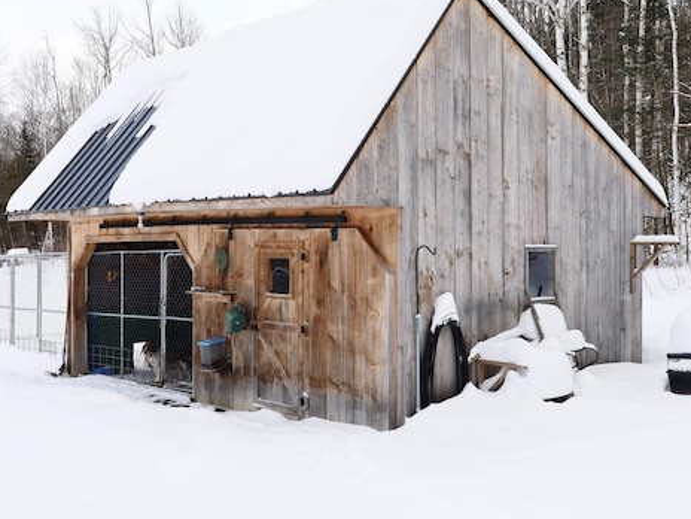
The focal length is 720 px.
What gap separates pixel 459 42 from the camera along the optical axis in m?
8.50

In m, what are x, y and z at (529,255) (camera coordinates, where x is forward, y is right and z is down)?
(9.57, 2.45, -0.05)

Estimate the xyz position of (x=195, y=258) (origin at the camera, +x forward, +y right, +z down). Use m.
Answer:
(9.64, -2.01, -0.01)

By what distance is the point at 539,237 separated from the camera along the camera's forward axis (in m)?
9.57

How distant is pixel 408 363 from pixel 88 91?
118 ft

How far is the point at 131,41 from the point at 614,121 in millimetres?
21880

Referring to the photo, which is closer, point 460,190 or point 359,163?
point 359,163

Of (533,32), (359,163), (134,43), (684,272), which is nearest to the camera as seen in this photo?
(359,163)

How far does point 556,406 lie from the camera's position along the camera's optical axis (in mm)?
7821

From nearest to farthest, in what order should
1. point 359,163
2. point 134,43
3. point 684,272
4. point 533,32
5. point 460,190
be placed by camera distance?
1. point 359,163
2. point 460,190
3. point 684,272
4. point 533,32
5. point 134,43

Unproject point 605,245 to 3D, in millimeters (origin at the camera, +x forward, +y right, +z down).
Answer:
(10452, 3778, -206)

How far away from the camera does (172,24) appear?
34130 mm

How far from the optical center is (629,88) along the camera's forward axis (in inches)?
897

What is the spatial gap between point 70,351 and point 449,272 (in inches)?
272

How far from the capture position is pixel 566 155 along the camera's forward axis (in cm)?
982

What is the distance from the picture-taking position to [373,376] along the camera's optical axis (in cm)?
773

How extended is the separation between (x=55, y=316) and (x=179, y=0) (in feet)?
62.0

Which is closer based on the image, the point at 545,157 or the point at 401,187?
the point at 401,187

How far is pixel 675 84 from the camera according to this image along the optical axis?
20364 millimetres

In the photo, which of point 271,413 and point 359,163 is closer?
point 359,163

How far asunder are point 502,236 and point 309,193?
123 inches

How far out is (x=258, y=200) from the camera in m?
7.56

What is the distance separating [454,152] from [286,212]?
211cm
